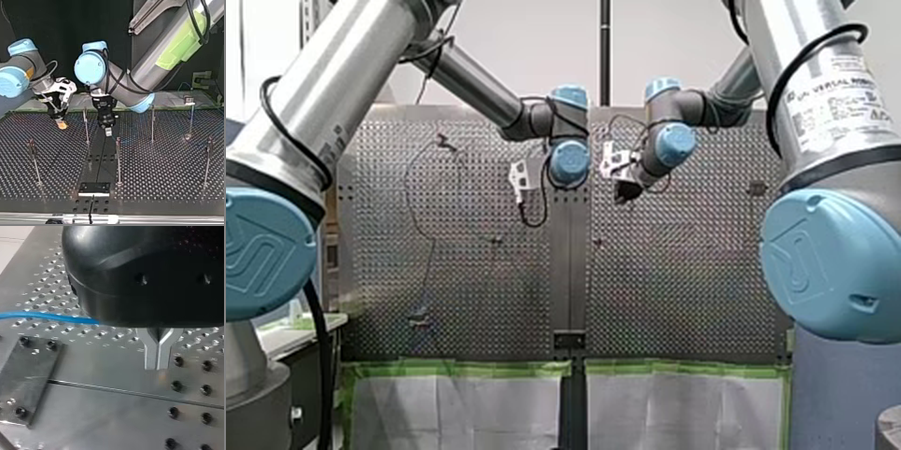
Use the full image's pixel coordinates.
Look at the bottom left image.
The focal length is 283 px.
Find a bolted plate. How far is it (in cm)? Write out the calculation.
Pixel: (28, 375)
Endpoints: (5, 419), (40, 338)
Apparent size = sqrt((40 - 5)^2 + (419 - 338)^2) = 88 px
Real size: about 9.5 cm
Depth = focal length * real size / apparent size = 283 * 9.5 / 88 = 30.6 cm
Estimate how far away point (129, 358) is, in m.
0.309
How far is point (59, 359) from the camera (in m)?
0.308
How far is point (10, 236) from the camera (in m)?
1.606
